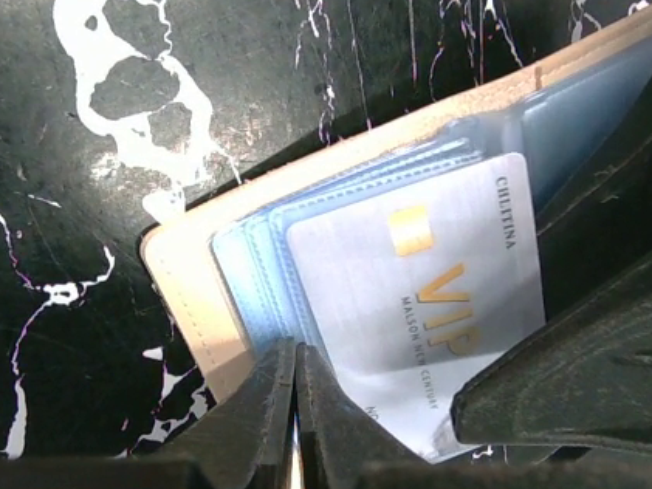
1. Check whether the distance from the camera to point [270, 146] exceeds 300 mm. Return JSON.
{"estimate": false}
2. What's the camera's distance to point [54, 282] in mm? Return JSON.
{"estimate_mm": 120}
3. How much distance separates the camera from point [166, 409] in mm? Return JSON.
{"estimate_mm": 141}
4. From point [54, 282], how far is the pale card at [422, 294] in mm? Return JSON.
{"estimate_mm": 79}
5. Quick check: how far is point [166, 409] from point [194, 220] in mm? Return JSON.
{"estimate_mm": 47}
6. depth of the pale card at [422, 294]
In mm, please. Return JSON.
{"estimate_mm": 140}
